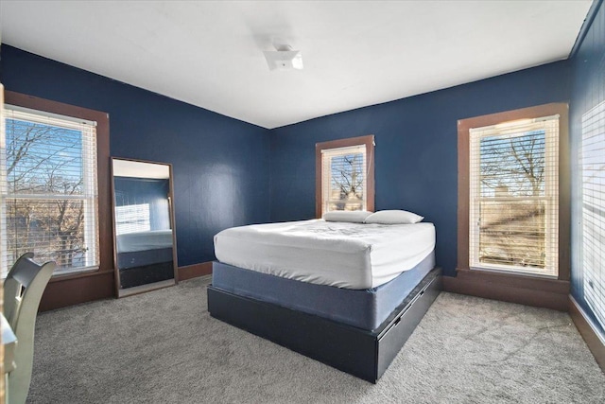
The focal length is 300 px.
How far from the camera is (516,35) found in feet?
8.41

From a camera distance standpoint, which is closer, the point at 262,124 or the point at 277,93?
the point at 277,93

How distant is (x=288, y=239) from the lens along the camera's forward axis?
2281mm

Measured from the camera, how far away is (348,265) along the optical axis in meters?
1.97

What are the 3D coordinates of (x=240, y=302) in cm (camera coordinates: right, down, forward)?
(-52, 84, 249)

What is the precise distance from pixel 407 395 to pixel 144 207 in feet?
11.0

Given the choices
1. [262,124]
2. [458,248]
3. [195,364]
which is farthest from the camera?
[262,124]

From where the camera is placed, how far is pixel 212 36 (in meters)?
2.55

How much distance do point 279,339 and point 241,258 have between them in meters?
0.72

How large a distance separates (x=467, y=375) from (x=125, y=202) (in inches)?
145

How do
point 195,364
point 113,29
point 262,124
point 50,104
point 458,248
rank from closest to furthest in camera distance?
1. point 195,364
2. point 113,29
3. point 50,104
4. point 458,248
5. point 262,124

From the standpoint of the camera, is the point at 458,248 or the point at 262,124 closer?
the point at 458,248

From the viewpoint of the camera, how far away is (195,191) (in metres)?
4.20

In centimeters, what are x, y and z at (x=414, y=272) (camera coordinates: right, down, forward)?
(101, 64, 269)

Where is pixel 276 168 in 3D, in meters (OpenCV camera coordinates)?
(-0.47, -0.59, 5.34)

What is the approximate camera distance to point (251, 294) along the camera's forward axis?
2484mm

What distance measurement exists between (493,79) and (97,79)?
14.3ft

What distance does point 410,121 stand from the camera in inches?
152

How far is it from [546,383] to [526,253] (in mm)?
1642

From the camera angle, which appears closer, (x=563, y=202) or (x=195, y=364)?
(x=195, y=364)

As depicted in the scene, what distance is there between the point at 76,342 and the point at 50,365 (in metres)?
0.30

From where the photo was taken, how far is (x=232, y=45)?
2684mm

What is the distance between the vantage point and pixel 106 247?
3.29m
